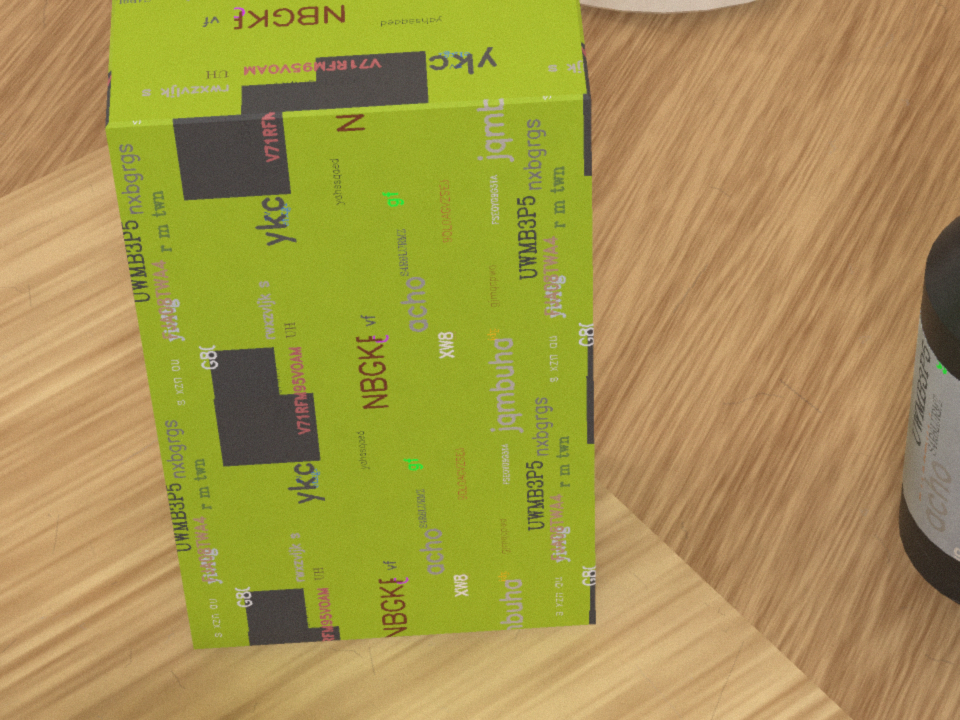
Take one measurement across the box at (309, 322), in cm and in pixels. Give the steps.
Physical size ≈ 9.5 cm
Edge pixels: (138, 324), (592, 320)
Apparent size = sqrt((592 - 138)^2 + (324 - 320)^2) = 454 px
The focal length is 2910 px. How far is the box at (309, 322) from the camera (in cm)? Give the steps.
Depth = focal length * physical size / apparent size = 2910 * 9.5 / 454 = 60.9 cm
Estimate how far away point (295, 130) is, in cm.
56.8
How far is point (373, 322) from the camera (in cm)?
60.8
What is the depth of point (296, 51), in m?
0.578
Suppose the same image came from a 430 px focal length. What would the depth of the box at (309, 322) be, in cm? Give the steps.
Depth = focal length * physical size / apparent size = 430 * 9.5 / 454 = 9.0 cm
